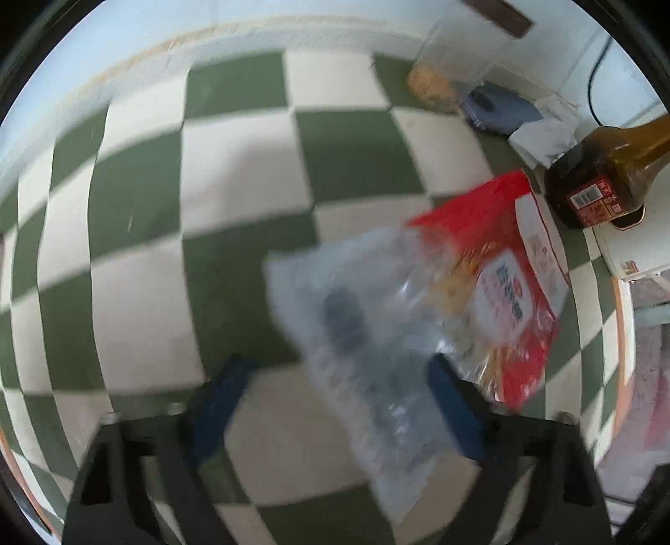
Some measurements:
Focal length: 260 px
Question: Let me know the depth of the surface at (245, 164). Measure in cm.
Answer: roughly 15.4 cm

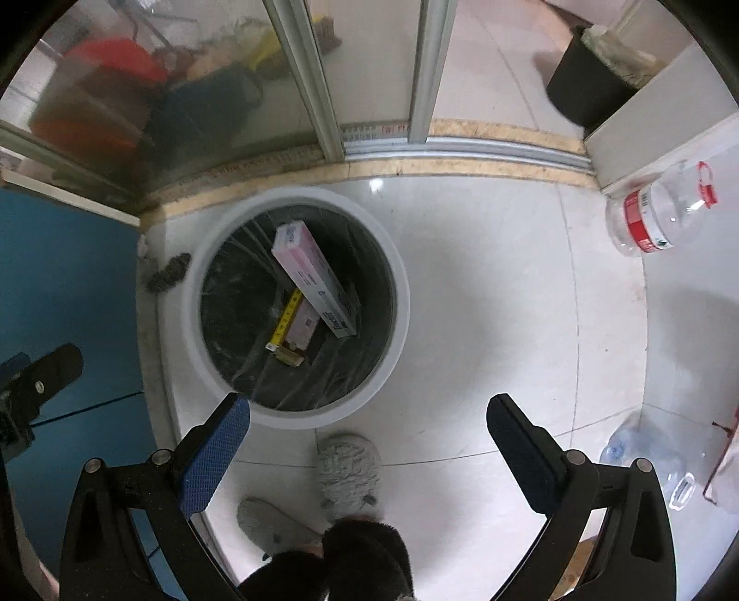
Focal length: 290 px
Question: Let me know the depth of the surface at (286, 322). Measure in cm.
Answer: roughly 39.2 cm

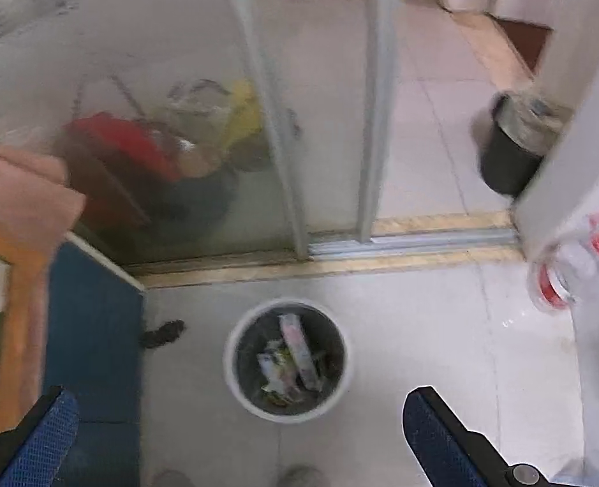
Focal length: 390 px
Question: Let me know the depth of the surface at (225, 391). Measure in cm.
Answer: roughly 97.8 cm

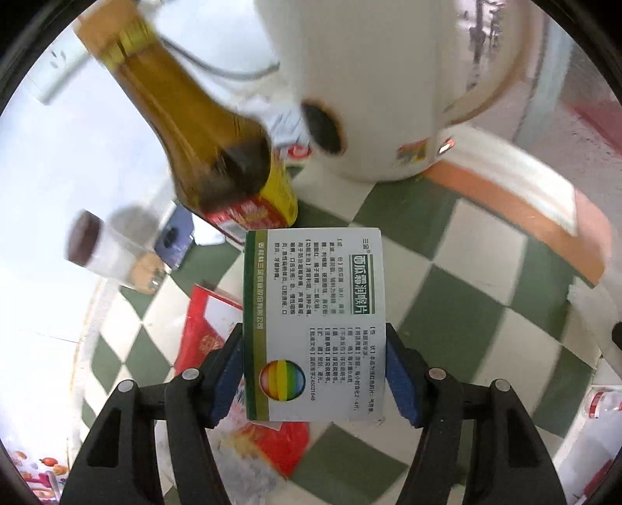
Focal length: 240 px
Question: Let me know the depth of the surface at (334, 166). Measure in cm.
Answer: roughly 24.1 cm

